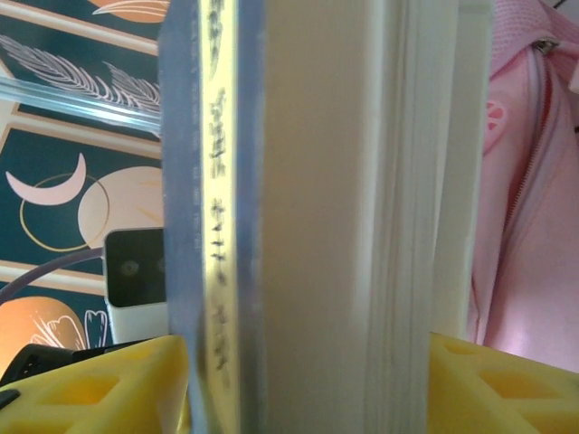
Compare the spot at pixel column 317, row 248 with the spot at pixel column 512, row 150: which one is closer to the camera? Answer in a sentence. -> It's the spot at pixel column 317, row 248.
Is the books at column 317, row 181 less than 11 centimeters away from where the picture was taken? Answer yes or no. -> yes
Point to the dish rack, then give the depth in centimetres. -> This photo doesn't show any dish rack.
